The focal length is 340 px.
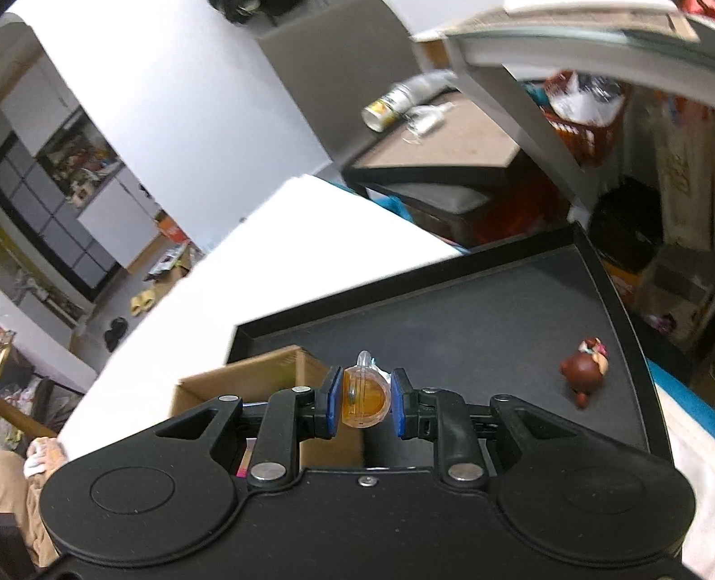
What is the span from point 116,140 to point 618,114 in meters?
1.683

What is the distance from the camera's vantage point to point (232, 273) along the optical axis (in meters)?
0.581

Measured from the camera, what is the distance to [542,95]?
0.298 metres

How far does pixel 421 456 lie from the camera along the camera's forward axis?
24.7 centimetres

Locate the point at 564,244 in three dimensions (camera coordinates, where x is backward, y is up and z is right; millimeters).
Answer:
(-287, 46, 205)

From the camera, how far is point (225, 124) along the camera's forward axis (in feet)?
4.387

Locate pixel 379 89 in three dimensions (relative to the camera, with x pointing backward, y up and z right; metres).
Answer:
(-0.741, 0.506, 0.051)

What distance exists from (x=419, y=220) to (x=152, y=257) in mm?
2496

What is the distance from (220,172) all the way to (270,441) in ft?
5.332

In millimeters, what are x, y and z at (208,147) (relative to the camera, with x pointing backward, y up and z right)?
(-1351, 663, -692)

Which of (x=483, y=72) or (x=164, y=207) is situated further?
(x=164, y=207)

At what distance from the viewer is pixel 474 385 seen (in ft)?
0.862

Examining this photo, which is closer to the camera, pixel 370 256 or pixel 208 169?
pixel 370 256

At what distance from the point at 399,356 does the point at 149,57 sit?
1.588 metres

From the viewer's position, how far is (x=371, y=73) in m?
0.724

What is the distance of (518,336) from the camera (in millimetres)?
268

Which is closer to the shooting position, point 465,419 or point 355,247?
point 465,419

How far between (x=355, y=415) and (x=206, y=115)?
1.584 meters

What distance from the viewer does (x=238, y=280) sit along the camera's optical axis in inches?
21.89

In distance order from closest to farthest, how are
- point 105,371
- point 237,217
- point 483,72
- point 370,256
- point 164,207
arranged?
point 483,72 → point 370,256 → point 105,371 → point 164,207 → point 237,217

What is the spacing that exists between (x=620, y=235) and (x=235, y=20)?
1.596 meters

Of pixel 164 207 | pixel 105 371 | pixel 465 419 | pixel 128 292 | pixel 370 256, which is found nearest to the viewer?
pixel 465 419

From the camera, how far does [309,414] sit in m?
0.093
